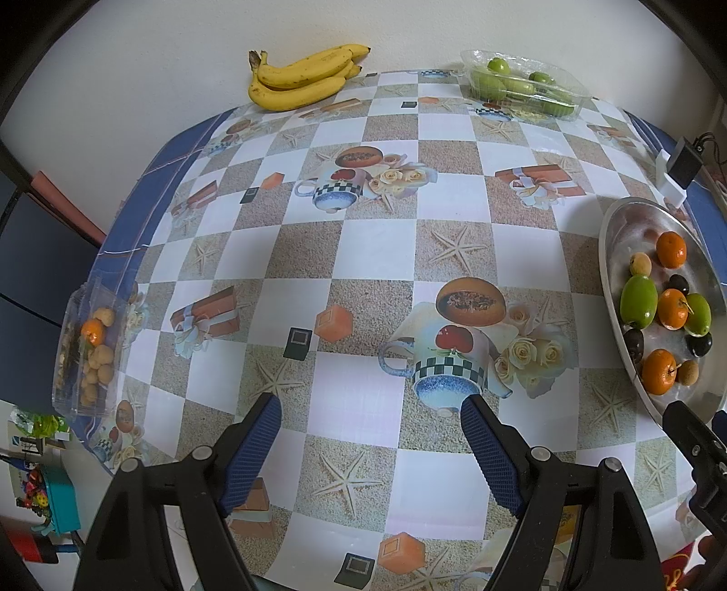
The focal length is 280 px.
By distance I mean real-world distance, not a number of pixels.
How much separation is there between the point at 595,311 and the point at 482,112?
0.947 feet

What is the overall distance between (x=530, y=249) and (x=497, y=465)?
191mm

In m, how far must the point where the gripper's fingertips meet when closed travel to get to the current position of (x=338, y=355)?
0.077

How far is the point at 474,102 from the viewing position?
0.283m

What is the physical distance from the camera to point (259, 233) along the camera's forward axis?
265mm

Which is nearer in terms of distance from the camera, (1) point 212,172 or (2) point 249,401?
(2) point 249,401

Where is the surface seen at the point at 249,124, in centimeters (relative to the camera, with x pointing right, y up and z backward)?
(-21.1, 34.7, -37.2)

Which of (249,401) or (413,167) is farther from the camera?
(413,167)

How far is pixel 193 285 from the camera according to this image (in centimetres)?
26.3

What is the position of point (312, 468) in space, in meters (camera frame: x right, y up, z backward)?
(-0.040, -0.107, -0.179)

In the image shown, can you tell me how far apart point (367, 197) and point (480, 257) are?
12.0 cm

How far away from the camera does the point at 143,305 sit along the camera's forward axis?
0.905 feet

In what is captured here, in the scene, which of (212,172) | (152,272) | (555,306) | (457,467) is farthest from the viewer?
(212,172)

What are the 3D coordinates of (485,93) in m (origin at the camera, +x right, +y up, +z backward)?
(0.164, 0.317, -0.269)

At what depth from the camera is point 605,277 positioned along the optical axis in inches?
5.90

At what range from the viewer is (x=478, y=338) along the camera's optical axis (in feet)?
0.618

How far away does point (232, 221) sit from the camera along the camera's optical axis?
0.923ft

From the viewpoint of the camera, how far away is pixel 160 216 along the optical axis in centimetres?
33.6

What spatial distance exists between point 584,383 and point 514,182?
0.646ft

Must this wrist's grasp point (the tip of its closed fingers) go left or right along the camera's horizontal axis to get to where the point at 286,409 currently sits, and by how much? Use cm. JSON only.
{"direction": "left", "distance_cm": 6.2}

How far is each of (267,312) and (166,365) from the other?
0.452ft

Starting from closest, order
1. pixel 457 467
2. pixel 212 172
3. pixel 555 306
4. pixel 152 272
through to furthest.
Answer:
pixel 457 467 → pixel 555 306 → pixel 152 272 → pixel 212 172

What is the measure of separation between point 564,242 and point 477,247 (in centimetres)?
8.6

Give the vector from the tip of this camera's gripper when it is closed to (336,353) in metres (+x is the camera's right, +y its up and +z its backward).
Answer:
(-0.023, 0.010, -0.074)

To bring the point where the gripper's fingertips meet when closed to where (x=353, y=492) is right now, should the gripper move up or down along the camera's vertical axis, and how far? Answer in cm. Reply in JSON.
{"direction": "down", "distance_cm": 8.4}

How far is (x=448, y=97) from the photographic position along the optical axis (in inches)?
11.62

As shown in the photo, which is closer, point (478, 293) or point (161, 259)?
point (478, 293)
